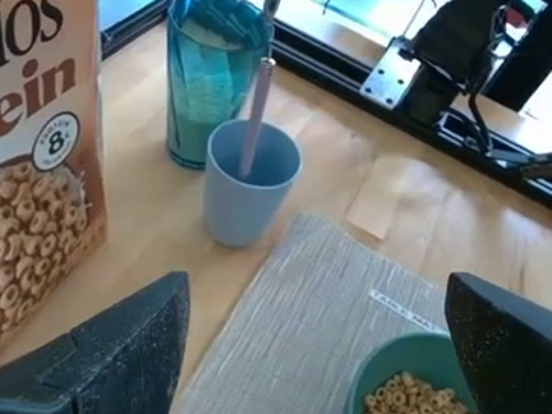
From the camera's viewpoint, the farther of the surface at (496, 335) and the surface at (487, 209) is the surface at (487, 209).
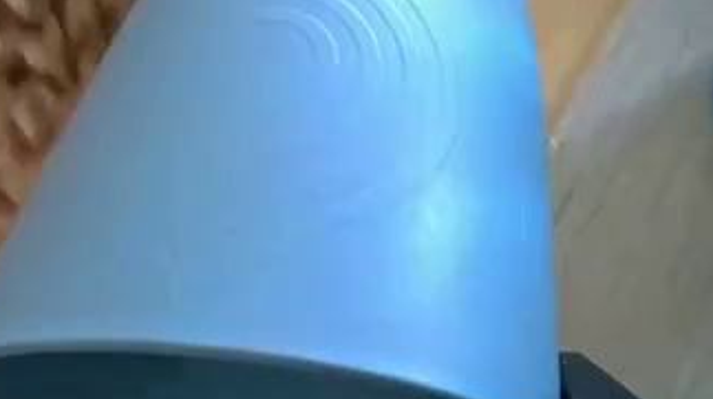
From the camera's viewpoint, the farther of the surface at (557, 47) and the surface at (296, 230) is the surface at (557, 47).
